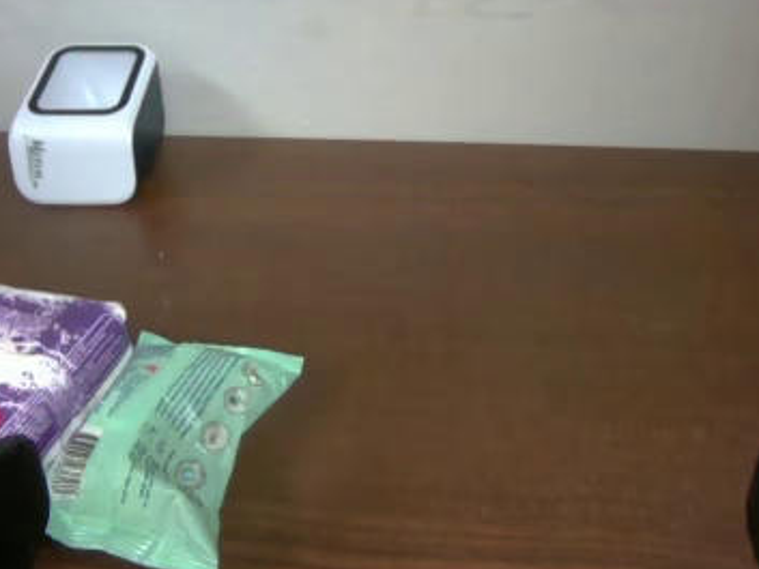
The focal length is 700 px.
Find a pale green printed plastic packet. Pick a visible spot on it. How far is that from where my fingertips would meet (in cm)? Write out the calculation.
Where the fingertips would meet: pixel (388, 476), depth ≈ 9.5 cm
Pale green printed plastic packet: pixel (140, 473), depth ≈ 25.6 cm
Ahead = object depth − fingertip depth = 25.6 − 9.5 = 16.1 cm
Right of the fingertips ≈ -9.1 cm
Down from the fingertips ≈ 5.8 cm
Straight-line distance = √(ahead² + right² + down²) = √(16.1² + (-9.1)² + 5.8²) = 19.4 cm
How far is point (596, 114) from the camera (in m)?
0.605
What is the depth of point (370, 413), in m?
0.342
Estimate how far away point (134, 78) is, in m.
0.539
